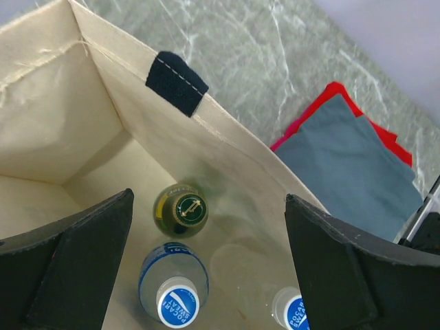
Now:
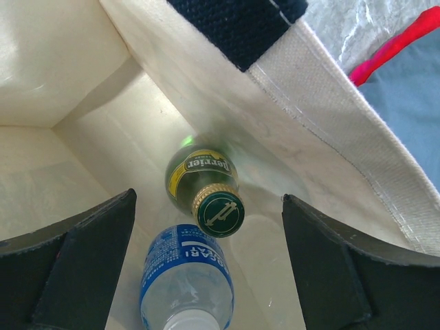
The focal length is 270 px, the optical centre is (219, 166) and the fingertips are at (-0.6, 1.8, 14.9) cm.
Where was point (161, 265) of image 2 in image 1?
[152, 260]
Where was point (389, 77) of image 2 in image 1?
[311, 127]
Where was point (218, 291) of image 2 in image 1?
[195, 270]
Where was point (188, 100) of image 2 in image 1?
[167, 152]
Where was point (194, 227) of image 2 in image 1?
[176, 242]
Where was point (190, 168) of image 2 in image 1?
[170, 194]
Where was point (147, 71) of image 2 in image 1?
[135, 137]
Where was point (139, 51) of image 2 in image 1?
[131, 122]
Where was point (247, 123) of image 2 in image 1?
[203, 153]
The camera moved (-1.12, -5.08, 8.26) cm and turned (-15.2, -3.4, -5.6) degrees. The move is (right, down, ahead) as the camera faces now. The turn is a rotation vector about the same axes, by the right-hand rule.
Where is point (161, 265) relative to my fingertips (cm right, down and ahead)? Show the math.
Match in image 1: (152, 260)
Lens distortion: small
Corrected for the turn = (152, 260) rotated by (15.2, 3.4, 5.6) degrees = (167, 179)
Parallax in y = 179 - 265 = -86 px
Pixels from centre = 179 - 166 = 13 px
Depth = (focal length * move down - pixels from centre * move ahead) / parallax = (270 * (-5.08) - 13 * 8.26) / (-86) = (-1371.6 - 107.38) / (-86) = -1478.98 / (-86) = 17.2 cm
Right of the camera = (x - centre x) * depth / focal length = (161 - 219) * 17.2 / 270 = -3.7 cm
Down from the camera = (y - centre y) * depth / focal length = (265 - 166) * 17.2 / 270 = 6.3 cm
Offset = (right, down, depth) - fingertips = (-3.7, 6.3, 17.2) - (-0.6, 1.8, 14.9) = (-3.1, 4.5, 2.3) cm
Between the fingers? no
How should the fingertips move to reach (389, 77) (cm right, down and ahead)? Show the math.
Match in image 1: (311, 127)
Lens distortion: small
Corrected for the turn = (311, 127) rotated by (15.2, 3.4, 5.6) degrees = (344, 59)
Parallax in x = 344 - 389 = -45 px
Pixels from centre = 344 - 219 = 125 px
Depth = (focal length * move right - pixels from centre * move ahead) / parallax = (270 * (-1.12) - 125 * 8.26) / (-45) = (-302.4 - 1032.5) / (-45) = -1334.9 / (-45) = 29.7 cm
Right of the camera ≈ 19.0 cm
Down from the camera ≈ -9.9 cm
Offset = (right, down, depth) - fingertips = (19.0, -9.9, 29.7) - (-0.6, 1.8, 14.9) = (19.6, -11.7, 14.8) cm
Between the fingers? no
